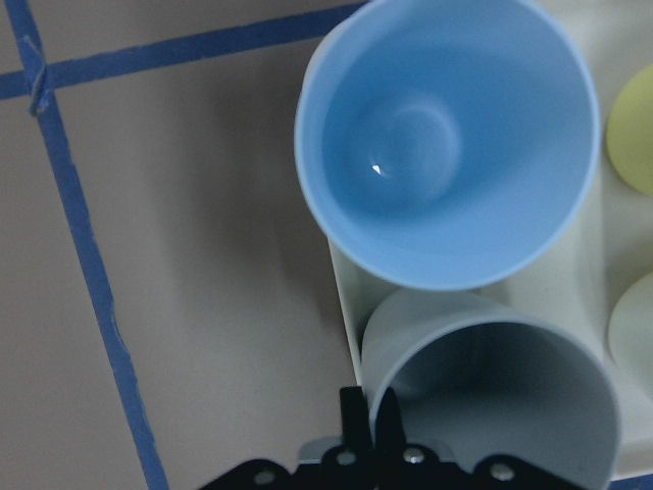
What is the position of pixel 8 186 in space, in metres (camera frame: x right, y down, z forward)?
(-0.136, -0.024, 0.198)

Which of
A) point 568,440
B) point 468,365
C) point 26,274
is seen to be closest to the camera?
point 568,440

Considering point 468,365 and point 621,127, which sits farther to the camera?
point 468,365

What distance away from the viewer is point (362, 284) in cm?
21.3

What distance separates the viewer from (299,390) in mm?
226

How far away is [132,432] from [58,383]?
0.134 ft

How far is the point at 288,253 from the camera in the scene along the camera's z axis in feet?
0.691

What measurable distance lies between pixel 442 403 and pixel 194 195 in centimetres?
15.1

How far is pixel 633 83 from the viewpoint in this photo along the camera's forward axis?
0.634 ft

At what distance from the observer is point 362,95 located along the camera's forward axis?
0.183 meters

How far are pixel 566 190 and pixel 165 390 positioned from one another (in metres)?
0.190

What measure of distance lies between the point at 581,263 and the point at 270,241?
5.46 inches

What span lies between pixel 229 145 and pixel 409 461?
0.139 metres

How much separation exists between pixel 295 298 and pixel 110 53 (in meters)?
0.125

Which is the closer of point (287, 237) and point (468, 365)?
point (287, 237)

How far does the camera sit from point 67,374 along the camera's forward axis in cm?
21.9

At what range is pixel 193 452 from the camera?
23.2 cm

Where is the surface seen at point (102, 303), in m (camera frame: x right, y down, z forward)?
(-0.103, 0.027, 0.212)

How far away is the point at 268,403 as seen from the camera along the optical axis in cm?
22.8

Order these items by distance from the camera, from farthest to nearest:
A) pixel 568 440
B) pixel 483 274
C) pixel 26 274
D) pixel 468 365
pixel 468 365 > pixel 26 274 > pixel 568 440 > pixel 483 274

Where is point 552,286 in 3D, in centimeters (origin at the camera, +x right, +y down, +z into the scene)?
(9.8, 1.9, 21.5)

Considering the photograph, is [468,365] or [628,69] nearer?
[628,69]

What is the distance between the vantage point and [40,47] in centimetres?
18.6
